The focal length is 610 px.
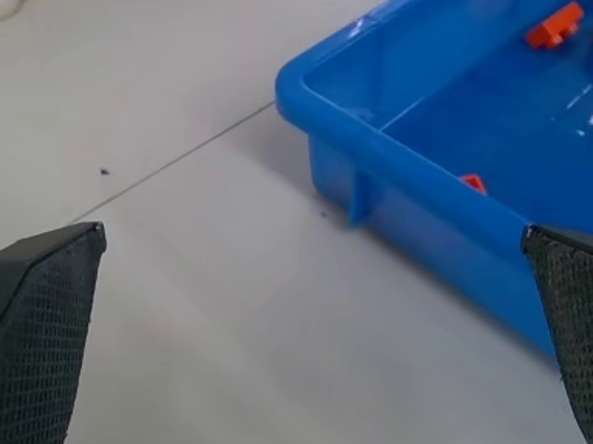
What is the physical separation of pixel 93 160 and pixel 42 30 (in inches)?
5.35

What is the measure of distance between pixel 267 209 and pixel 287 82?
6.4cm

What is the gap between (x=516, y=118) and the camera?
29.5 centimetres

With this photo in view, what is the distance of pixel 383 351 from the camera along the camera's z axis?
223mm

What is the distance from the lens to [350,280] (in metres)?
0.241

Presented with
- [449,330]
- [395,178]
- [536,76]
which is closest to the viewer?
[395,178]

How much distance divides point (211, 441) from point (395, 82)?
0.170 metres

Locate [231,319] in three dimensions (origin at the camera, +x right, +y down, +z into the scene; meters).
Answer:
(-0.025, 0.037, 0.230)

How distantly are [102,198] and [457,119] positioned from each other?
17.0cm

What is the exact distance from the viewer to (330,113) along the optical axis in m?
0.211

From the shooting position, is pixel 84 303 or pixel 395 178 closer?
pixel 84 303

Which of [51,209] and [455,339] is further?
[51,209]

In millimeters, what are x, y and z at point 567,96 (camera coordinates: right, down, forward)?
(133, -62, 305)

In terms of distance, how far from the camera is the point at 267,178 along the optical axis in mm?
277

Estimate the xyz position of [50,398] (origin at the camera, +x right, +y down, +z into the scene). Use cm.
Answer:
(-3.1, 2.2, 7.5)

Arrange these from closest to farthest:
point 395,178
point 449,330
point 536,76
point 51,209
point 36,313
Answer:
point 36,313
point 395,178
point 449,330
point 51,209
point 536,76

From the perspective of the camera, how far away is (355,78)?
0.250m

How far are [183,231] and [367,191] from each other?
3.17 inches

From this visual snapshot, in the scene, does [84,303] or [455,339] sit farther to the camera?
[455,339]

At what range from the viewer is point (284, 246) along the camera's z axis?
0.828 feet

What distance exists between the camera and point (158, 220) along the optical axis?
262 mm

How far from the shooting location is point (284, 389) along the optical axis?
21.3cm

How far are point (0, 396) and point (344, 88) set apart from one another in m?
0.206
